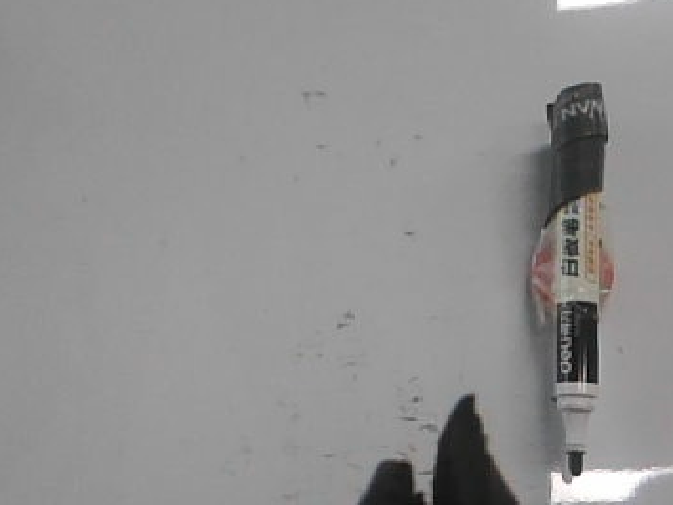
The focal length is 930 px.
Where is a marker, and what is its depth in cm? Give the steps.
Position in the image: (576, 115)
Opposite edges: (577, 86), (577, 475)
Apparent size = 475 − 86 = 389 px
Real size ≈ 13.6 cm
Distance from the camera = focal length × real size ÷ apparent size = 930 × 13.6 ÷ 389 = 32.5 cm
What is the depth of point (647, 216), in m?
0.350
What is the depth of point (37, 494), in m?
0.337
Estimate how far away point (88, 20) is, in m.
0.384
